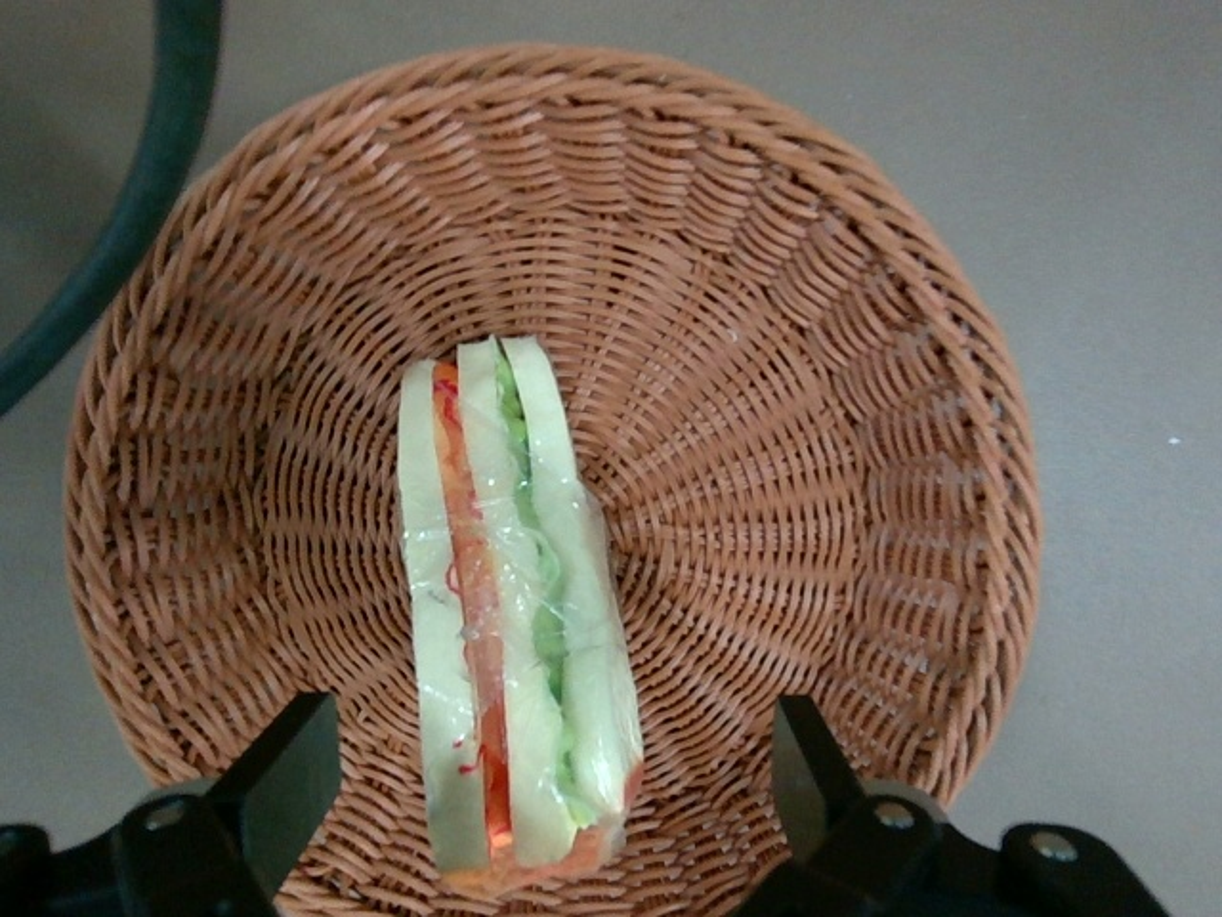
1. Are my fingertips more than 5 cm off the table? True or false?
True
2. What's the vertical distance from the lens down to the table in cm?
26.8
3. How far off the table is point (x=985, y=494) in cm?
5.9
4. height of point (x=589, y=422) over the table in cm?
2.0
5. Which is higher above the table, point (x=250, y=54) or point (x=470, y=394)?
point (x=470, y=394)
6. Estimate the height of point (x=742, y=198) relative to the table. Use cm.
3.9
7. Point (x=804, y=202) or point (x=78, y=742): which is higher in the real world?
point (x=804, y=202)
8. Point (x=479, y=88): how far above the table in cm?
5.7
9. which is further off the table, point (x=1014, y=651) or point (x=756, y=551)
point (x=1014, y=651)
